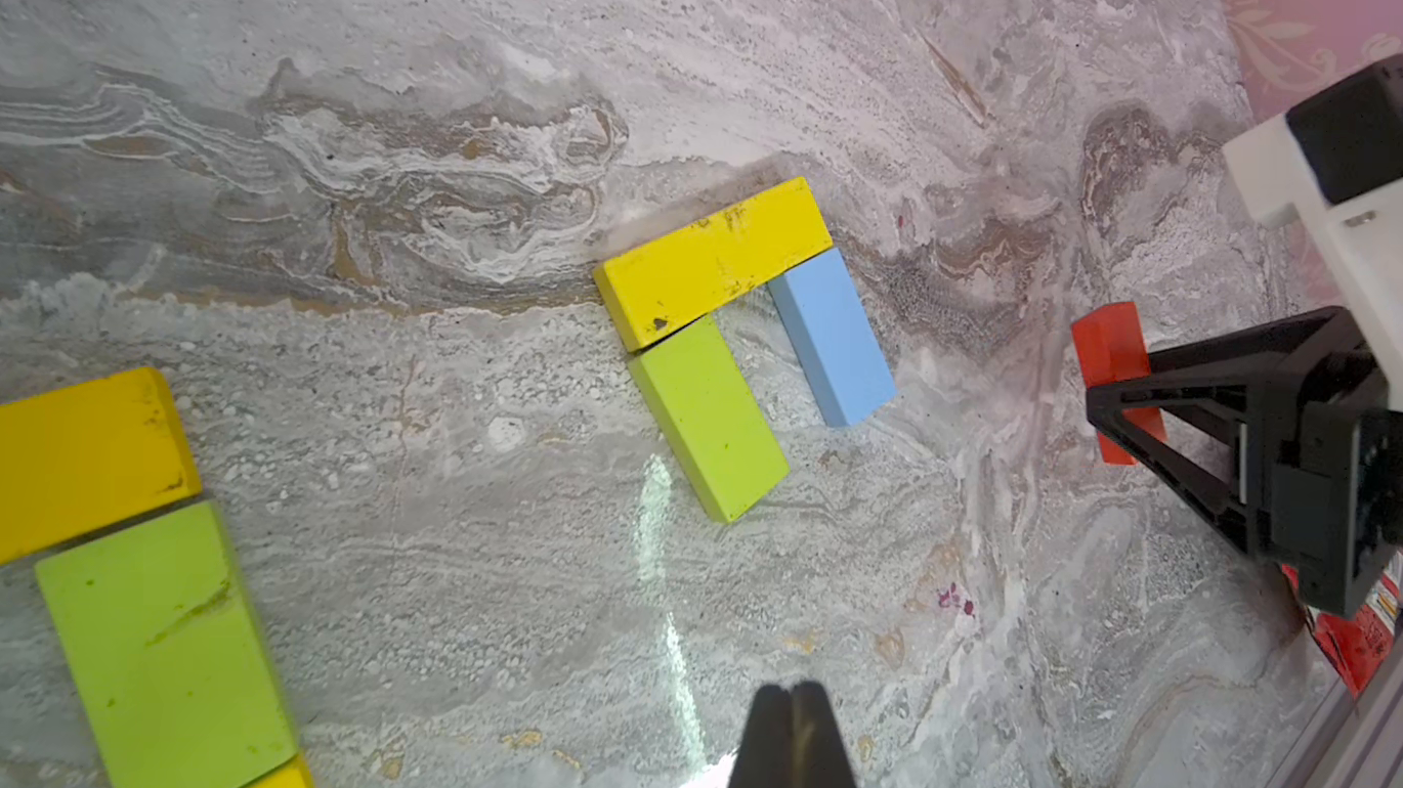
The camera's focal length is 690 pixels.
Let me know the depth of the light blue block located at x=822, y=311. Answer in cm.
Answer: about 26.3 centimeters
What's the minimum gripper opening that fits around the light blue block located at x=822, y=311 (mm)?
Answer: about 32 millimeters
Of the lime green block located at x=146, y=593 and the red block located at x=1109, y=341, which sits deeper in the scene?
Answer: the red block
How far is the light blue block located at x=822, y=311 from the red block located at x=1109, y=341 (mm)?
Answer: about 125 millimeters
